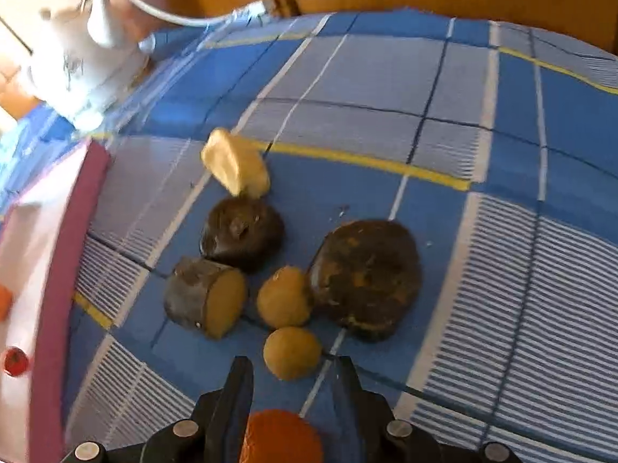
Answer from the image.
- If a lamp at the camera lit two equally pale objects, which would get less light, the orange near [281, 448] or the small red tomato near [16, 363]?
- the small red tomato
- Tap the small red tomato near [16, 363] on its side farthest from the small yellow-brown fruit near [293, 352]. Does it scoot left or right as the camera sees it?
- right
- Suppose the image is mirrored top-to-bottom; is the small yellow-brown fruit near [293, 352] then positioned higher in it than the orange near [281, 448]?
- no
- Turning the picture 90 degrees anticlockwise into portrait, which half would hold the small red tomato near [16, 363], the bottom or top?
- bottom
- With col = int(2 * x / width), which index would the cloth near [559, 189] get, column 1 or column 0?
- column 1
- Which of the orange near [281, 448] or the small yellow-brown fruit near [293, 352] would a wiper moving downward from the image's top border reach sooner?
- the small yellow-brown fruit
